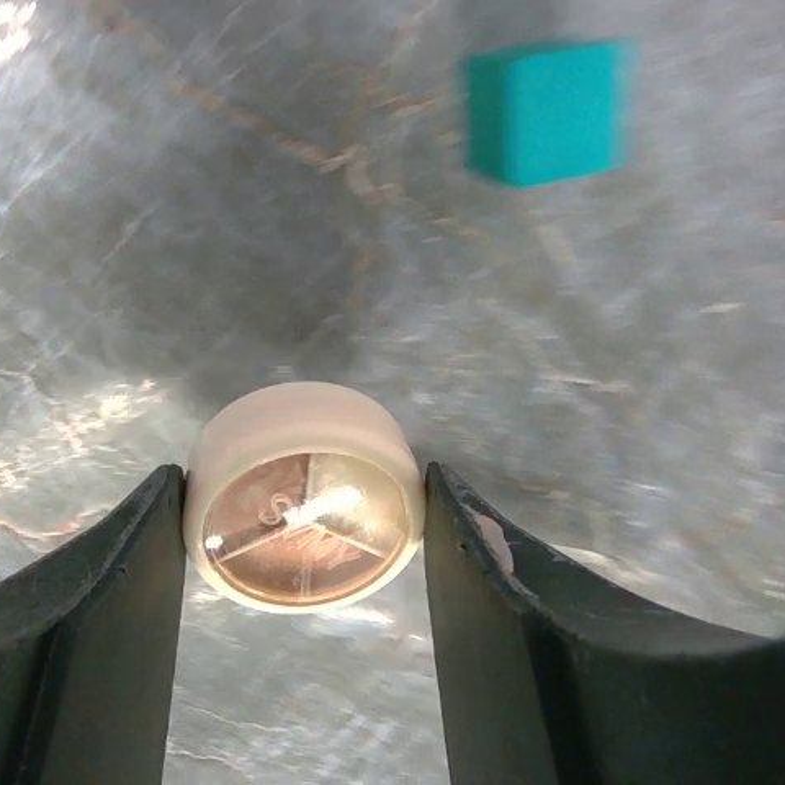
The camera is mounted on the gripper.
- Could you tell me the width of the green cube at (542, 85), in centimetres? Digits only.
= 3.1
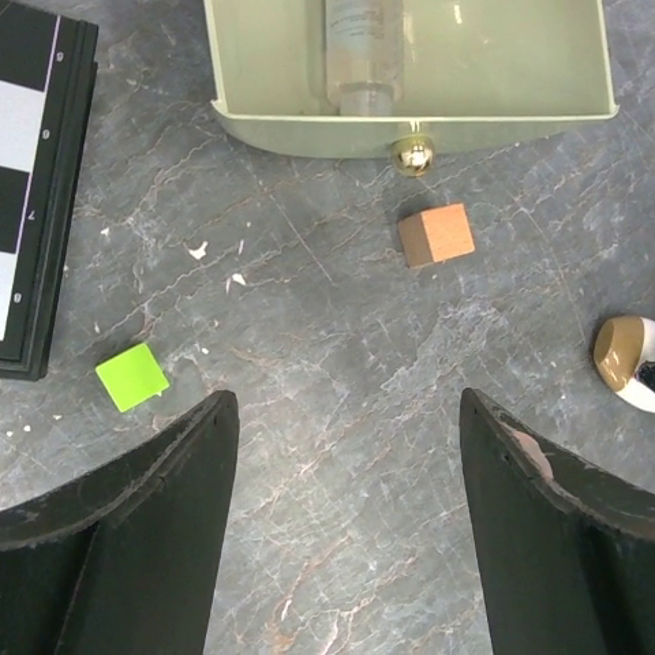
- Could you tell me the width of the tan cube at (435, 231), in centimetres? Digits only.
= 3.9
